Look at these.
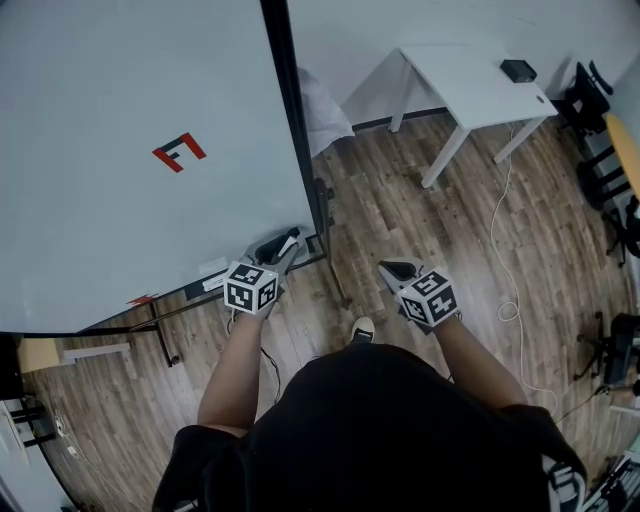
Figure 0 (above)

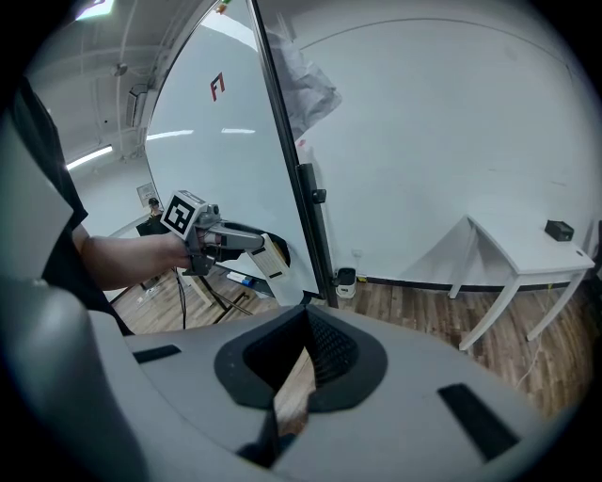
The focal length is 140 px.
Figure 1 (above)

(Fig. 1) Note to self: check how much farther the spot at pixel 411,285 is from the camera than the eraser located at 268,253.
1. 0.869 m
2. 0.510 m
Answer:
1
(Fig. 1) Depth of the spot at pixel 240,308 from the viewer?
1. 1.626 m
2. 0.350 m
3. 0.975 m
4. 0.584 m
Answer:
3
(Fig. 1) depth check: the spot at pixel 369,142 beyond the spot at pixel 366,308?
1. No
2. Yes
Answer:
1
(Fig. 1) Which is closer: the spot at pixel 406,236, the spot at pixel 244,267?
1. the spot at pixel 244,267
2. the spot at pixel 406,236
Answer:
1
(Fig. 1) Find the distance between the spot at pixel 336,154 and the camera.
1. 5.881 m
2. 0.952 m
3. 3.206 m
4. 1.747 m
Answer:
2
